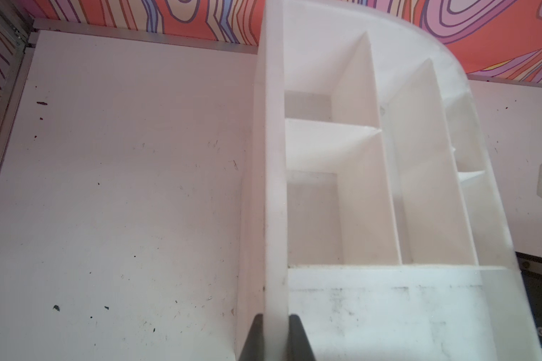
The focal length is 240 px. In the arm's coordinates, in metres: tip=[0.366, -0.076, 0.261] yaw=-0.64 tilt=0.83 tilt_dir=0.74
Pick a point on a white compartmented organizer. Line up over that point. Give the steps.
White compartmented organizer: at (386, 314)
Spot straight below the gripper: (275, 329)
Error right in the image: about 0.079 m
Error up in the image: about -0.001 m
Image right, in the arm's axes = (cos(yaw), sin(yaw)) = (cos(-0.64), sin(-0.64)) = (0.802, -0.597)
Image up, in the arm's axes = (-sin(yaw), cos(yaw)) = (0.597, 0.802)
Move = error right * image right + error up * image up = 0.079 * (0.802, -0.597) + (-0.001) * (0.597, 0.802) = (0.063, -0.048) m
Goal = tip + move = (0.366, -0.076) + (0.063, -0.048) = (0.429, -0.124) m
Distance to move = sqrt(0.063^2 + (-0.048)^2) = 0.079 m
Lined up already (within 0.02 m)? 0.079 >= 0.02, so no
